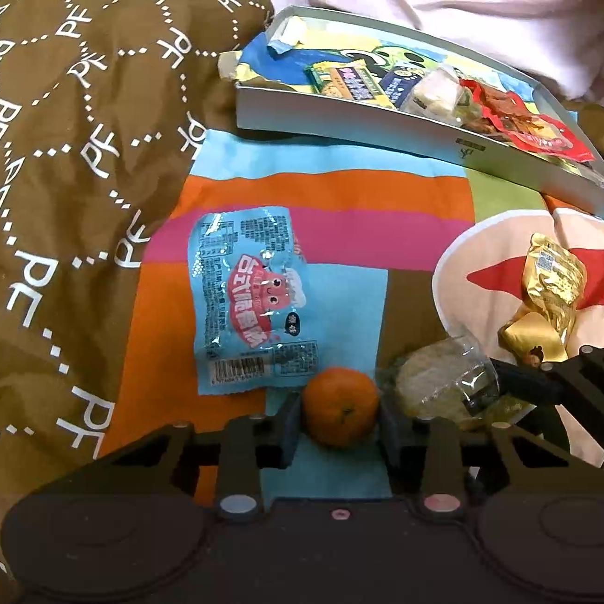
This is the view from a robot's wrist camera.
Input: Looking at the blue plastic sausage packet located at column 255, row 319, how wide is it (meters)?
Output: 0.058 m
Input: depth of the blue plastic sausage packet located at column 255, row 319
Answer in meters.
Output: 0.160 m
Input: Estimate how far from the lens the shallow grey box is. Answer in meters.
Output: 0.200 m
